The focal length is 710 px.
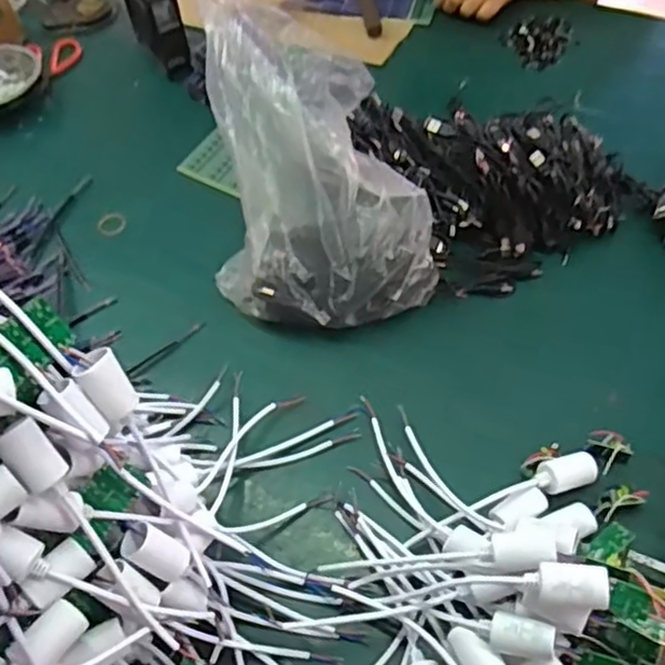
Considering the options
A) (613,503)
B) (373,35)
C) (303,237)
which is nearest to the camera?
(613,503)

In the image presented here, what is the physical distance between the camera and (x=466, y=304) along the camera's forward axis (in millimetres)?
743

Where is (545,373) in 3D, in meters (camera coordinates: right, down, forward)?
(0.207, 0.040, 0.683)

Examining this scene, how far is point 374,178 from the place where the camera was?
0.683m

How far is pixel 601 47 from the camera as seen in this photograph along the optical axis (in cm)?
95.2

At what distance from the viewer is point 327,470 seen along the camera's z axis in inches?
25.36

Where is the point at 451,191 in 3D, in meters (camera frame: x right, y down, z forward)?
(0.129, -0.153, 0.778)

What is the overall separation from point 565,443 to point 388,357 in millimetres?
195

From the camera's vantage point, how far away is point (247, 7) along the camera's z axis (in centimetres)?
73.4

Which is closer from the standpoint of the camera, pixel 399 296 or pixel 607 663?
pixel 607 663

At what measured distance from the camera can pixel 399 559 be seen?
556mm

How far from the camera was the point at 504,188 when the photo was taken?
734mm

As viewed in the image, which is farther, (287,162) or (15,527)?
(287,162)

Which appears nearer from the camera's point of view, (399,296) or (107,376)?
(107,376)

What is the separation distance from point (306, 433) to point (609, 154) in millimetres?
452

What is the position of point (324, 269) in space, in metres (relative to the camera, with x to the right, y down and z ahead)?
(-0.007, -0.060, 0.695)

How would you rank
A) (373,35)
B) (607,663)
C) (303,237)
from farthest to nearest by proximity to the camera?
1. (373,35)
2. (303,237)
3. (607,663)

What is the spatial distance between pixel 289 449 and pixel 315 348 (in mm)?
122

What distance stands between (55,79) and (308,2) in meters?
0.387

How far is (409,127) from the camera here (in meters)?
0.802

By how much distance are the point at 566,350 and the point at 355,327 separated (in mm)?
212

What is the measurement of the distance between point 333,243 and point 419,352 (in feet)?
0.469

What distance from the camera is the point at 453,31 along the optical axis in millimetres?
1015
